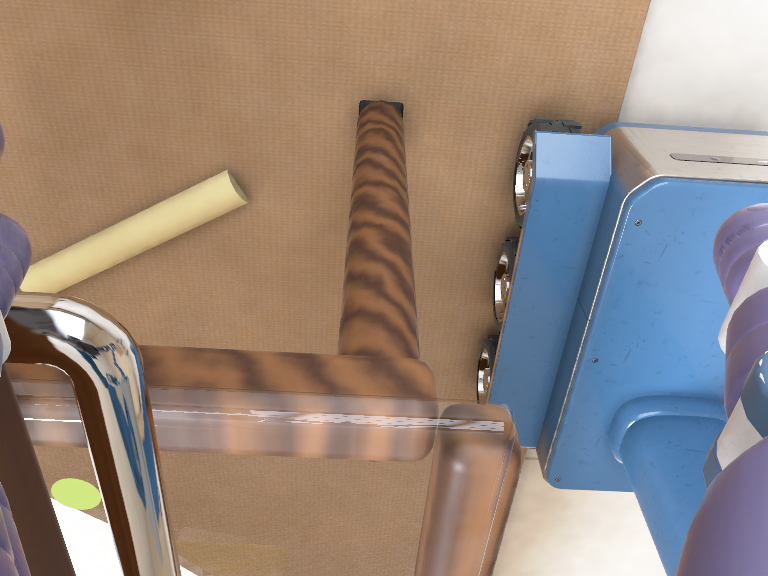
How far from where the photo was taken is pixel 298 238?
1.125 meters

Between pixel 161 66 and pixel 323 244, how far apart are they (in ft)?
1.214

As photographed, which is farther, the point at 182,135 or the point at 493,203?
the point at 493,203

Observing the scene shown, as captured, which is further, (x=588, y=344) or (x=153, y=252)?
(x=153, y=252)

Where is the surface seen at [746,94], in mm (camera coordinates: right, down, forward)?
(543, -290, 999)

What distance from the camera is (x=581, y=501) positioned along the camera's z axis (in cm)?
153.7

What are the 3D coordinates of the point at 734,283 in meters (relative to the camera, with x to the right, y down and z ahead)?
(0.062, -0.001, 0.117)

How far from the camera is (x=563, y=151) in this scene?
870 mm

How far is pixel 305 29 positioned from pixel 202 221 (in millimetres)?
353

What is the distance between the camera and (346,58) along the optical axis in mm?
956

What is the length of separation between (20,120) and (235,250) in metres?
0.375

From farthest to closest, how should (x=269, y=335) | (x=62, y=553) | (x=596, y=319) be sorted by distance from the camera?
(x=269, y=335), (x=596, y=319), (x=62, y=553)

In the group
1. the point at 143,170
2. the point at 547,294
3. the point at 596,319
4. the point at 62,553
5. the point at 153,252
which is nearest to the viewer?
the point at 62,553

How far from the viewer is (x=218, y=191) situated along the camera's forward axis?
105.3cm

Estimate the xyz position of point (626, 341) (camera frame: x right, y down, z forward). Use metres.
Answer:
(0.336, 0.074, 0.923)

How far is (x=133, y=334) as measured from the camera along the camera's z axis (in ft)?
4.072

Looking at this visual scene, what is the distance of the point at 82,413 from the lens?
153 millimetres

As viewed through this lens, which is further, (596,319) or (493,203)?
(493,203)

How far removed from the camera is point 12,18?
924 millimetres

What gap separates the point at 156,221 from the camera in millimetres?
1084

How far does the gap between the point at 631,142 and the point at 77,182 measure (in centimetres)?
83.9

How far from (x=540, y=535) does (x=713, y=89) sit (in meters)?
1.091

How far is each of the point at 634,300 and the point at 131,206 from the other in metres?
0.788
